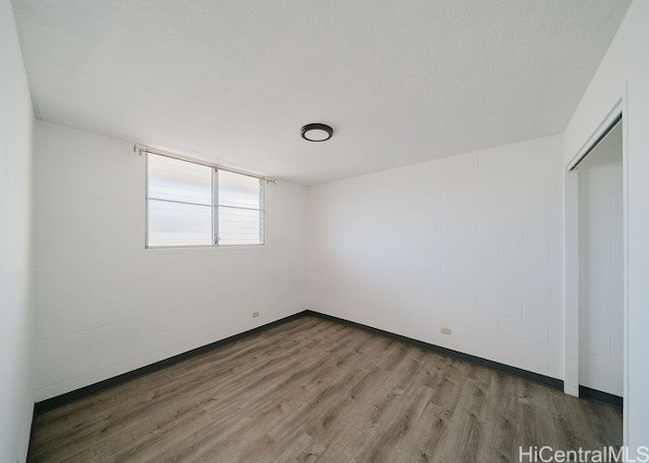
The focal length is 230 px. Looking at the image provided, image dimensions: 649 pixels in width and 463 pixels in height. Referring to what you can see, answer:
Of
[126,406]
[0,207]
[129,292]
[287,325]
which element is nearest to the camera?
[0,207]

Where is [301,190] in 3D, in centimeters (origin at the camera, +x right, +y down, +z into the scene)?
(-44, -79, 441)

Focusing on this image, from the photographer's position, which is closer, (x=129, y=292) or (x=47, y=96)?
(x=47, y=96)

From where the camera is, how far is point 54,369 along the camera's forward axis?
197cm

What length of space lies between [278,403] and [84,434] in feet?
4.67

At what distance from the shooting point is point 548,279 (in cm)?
228

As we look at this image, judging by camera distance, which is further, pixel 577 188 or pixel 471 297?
pixel 471 297

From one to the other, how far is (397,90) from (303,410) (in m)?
2.63

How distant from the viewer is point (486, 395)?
6.98ft

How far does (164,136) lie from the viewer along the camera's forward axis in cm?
227

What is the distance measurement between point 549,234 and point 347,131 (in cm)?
226

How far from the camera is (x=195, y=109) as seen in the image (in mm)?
1809

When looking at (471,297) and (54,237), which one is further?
(471,297)

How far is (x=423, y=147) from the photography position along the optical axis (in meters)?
2.59

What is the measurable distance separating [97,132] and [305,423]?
3229 millimetres

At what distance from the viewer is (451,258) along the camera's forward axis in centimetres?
287

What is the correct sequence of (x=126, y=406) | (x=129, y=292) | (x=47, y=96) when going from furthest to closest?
(x=129, y=292) > (x=126, y=406) > (x=47, y=96)

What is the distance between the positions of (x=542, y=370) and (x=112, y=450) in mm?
3731

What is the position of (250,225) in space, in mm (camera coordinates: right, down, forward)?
(-1166, -97, 3617)

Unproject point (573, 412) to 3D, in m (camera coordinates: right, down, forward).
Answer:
(2.07, 1.51, 1.90)

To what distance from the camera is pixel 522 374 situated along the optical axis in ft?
7.81

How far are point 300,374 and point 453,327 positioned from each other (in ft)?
6.31

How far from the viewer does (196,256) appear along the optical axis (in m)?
2.91
